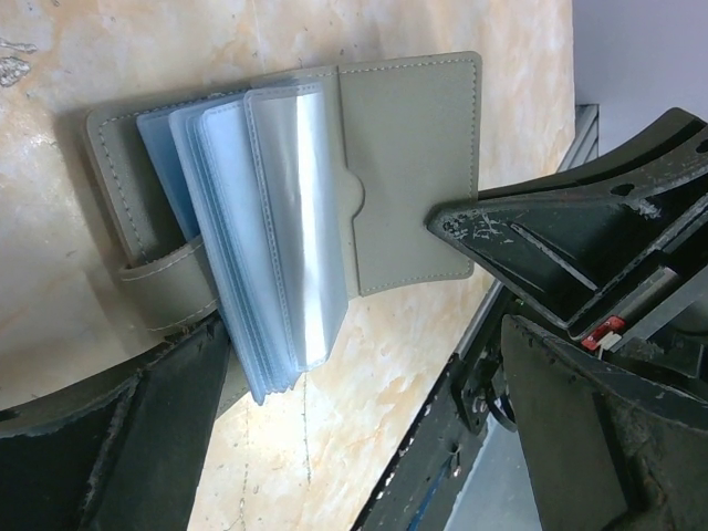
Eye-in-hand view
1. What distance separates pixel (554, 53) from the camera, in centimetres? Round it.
41 centimetres
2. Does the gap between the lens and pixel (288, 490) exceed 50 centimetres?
No
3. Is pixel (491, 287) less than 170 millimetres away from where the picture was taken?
No
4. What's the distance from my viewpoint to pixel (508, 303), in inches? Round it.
15 inches
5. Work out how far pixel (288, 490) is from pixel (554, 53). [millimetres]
407 millimetres
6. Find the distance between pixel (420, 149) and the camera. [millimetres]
200 millimetres
